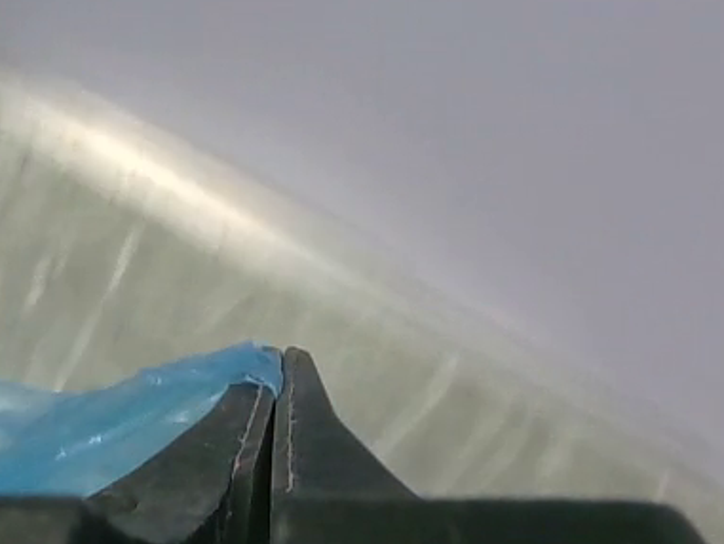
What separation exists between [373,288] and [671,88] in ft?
0.874

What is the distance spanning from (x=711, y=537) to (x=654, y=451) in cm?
6.4

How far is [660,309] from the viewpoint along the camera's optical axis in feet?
1.447

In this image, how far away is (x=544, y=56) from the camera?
1.114ft

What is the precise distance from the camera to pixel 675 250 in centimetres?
39.6

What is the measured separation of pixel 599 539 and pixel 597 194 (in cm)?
37.9

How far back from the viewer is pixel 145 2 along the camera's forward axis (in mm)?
442

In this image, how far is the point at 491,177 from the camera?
424 millimetres

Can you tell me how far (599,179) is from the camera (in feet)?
1.259

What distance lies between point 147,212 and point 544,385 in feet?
1.009

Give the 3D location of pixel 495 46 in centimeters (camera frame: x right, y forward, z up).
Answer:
(6.0, 34.8, 10.3)

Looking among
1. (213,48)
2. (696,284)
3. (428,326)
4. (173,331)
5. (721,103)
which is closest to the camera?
(721,103)

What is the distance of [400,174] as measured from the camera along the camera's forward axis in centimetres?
46.3

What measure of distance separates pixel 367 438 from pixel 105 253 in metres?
0.219

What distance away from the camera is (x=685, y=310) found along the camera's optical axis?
0.431 metres

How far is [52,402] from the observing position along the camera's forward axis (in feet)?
1.505

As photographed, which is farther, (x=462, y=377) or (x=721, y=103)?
(x=462, y=377)

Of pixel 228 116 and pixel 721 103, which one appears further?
pixel 228 116

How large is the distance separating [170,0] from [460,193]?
0.205 metres

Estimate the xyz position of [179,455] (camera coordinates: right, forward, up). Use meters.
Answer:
(-0.022, 0.090, -0.022)

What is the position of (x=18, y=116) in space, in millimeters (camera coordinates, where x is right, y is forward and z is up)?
(-257, 539, 116)

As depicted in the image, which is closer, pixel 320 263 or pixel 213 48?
pixel 213 48

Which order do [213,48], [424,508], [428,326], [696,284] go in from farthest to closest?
[428,326] → [213,48] → [696,284] → [424,508]
